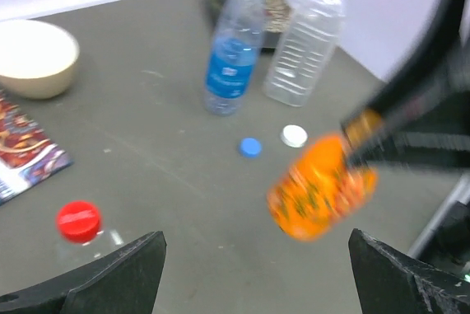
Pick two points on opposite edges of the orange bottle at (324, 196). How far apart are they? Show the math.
Physical span ≈ 6.0 cm
Opposite edges: (292, 164), (344, 216)
Span in the image = √((344 − 292)² + (216 − 164)²) = 74 px
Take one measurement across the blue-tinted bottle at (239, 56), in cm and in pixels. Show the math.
Physical span ≈ 6.5 cm
Opposite edges: (211, 50), (256, 60)
Span in the image = √((256 − 211)² + (60 − 50)²) = 46 px
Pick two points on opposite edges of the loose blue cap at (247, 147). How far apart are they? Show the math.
Physical span ≈ 3.9 cm
Opposite edges: (238, 147), (262, 147)
Span in the image = 262 − 238 = 24 px
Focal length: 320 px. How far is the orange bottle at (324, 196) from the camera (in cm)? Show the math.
Distance from the camera = focal length × physical span ÷ span in the image = 320 × 6.0 ÷ 74 = 25.9 cm
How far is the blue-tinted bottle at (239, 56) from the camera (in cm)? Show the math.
Distance from the camera = focal length × physical span ÷ span in the image = 320 × 6.5 ÷ 46 = 45.2 cm
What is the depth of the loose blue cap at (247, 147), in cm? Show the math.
Distance from the camera = focal length × physical span ÷ span in the image = 320 × 3.9 ÷ 24 = 52.0 cm
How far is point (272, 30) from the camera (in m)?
0.693
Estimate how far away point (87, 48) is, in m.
0.539
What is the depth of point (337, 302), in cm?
42.9
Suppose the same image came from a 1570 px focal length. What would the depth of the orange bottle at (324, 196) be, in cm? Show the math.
Distance from the camera = focal length × physical span ÷ span in the image = 1570 × 6.0 ÷ 74 = 127.3 cm
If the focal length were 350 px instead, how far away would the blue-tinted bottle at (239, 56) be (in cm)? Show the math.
Distance from the camera = focal length × physical span ÷ span in the image = 350 × 6.5 ÷ 46 = 49.5 cm
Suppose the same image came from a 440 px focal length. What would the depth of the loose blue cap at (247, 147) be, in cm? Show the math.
Distance from the camera = focal length × physical span ÷ span in the image = 440 × 3.9 ÷ 24 = 71.5 cm
